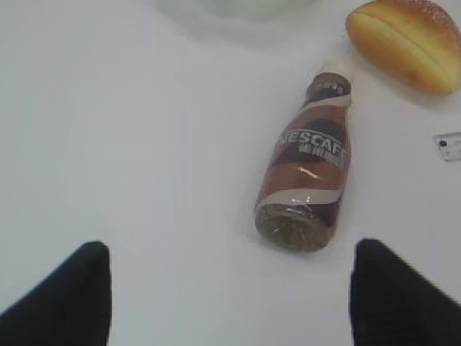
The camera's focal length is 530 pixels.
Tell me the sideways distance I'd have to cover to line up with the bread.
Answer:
From here, 15.3 centimetres right.
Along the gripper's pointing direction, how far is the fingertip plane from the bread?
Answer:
It's 35.1 centimetres.
